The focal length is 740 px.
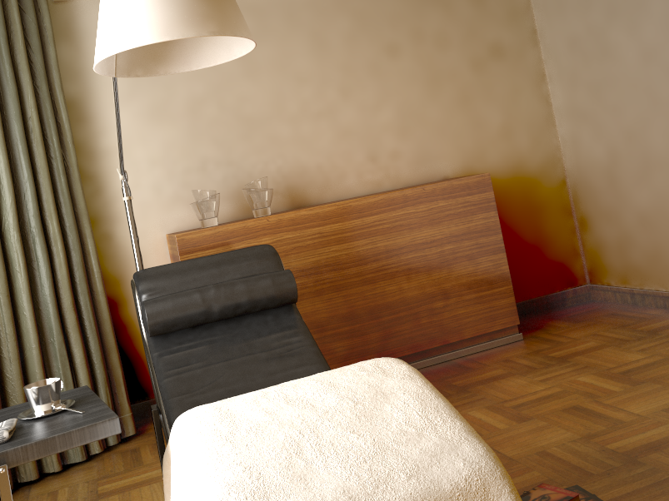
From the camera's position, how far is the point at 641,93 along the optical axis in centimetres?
382

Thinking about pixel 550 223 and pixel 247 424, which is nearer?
pixel 247 424

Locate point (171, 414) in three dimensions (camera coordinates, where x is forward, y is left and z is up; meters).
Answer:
(2.40, 0.52, -0.51)

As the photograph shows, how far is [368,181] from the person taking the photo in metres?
4.15

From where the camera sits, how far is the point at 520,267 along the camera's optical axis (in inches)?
176

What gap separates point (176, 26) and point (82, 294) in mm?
1918

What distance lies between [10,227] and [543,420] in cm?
227

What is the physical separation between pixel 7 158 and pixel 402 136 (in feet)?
7.00

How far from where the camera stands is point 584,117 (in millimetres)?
4284

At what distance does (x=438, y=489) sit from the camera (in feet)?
4.99

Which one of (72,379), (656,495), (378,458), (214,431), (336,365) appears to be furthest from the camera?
(336,365)

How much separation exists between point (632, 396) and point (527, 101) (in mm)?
2174

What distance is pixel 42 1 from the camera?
3.36 meters

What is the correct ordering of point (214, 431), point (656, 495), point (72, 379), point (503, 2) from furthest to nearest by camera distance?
1. point (503, 2)
2. point (72, 379)
3. point (656, 495)
4. point (214, 431)

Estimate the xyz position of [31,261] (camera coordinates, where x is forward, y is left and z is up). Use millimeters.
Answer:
(3207, 1322, -49)

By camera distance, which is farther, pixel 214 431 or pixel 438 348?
pixel 438 348

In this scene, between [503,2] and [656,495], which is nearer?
[656,495]

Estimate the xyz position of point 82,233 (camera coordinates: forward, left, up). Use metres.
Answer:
(3.44, 1.18, 0.08)

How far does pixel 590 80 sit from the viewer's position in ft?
13.6

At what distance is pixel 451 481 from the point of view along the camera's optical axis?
1535 millimetres

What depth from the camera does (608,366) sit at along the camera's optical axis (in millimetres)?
3267

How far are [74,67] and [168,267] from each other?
1415 millimetres

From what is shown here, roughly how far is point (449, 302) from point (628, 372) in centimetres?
96
